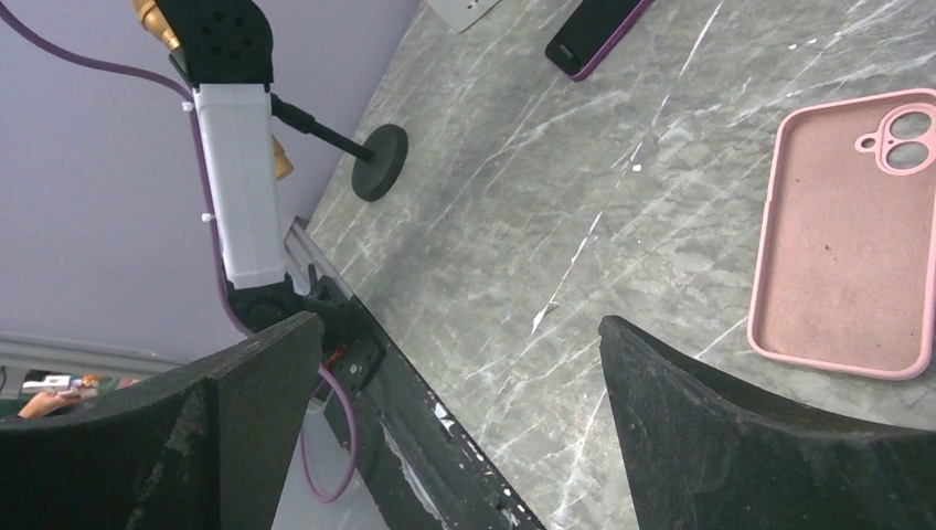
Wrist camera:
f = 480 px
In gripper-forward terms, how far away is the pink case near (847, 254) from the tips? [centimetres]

Looks like 8.6 centimetres.

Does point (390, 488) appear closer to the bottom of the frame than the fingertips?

Yes.

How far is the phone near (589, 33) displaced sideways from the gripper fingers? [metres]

I'd say 0.108 metres to the right.

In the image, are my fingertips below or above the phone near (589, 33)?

In the image, the fingertips are below the phone near (589, 33).

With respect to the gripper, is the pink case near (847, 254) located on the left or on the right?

Hmm, right.

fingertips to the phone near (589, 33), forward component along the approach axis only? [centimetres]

Around 35.9 centimetres forward.

